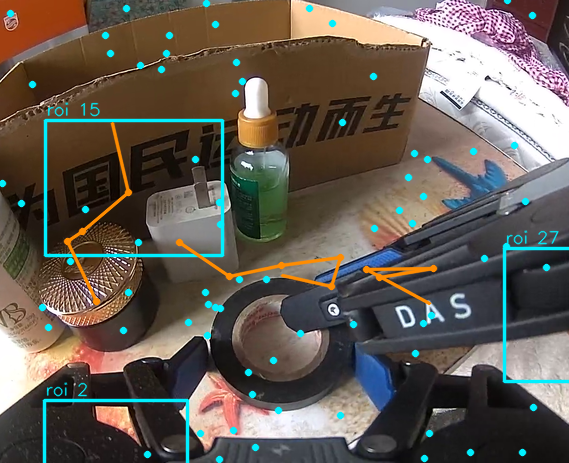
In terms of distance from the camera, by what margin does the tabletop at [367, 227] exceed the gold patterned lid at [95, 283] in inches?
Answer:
3.5 in
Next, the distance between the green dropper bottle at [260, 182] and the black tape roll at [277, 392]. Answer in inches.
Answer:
4.2 in
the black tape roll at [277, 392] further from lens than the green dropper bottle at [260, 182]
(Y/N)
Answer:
N
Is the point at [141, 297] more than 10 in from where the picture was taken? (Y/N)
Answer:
N
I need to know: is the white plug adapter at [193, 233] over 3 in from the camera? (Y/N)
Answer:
Y
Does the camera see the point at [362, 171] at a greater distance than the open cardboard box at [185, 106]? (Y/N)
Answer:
Y
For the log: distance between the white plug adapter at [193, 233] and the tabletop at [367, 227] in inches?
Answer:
4.7 in
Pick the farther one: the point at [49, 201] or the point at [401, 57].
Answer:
the point at [401, 57]
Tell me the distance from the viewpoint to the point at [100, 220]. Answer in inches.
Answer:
7.2 in
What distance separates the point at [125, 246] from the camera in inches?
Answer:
6.0 in
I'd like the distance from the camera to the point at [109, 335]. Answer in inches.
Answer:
5.8 in
